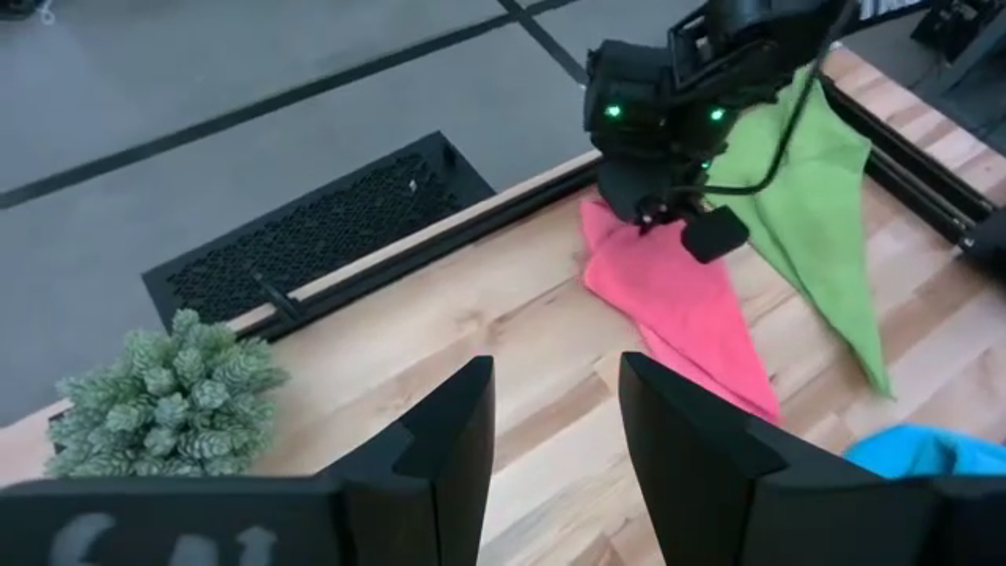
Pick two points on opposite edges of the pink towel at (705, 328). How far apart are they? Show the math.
Real span ≈ 29.4 cm
Edges: (585, 202), (777, 403)
Span in pixels = √((777 - 585)² + (403 - 202)²) = 278 px
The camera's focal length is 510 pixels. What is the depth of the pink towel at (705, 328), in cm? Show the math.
Depth = focal length × real span / span in pixels = 510 × 29.4 / 278 = 53.9 cm
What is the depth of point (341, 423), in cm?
47.8
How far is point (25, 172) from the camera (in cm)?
166.9
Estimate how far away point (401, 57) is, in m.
1.99
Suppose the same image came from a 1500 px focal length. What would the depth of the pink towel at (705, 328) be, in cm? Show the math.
Depth = focal length × real span / span in pixels = 1500 × 29.4 / 278 = 158.6 cm
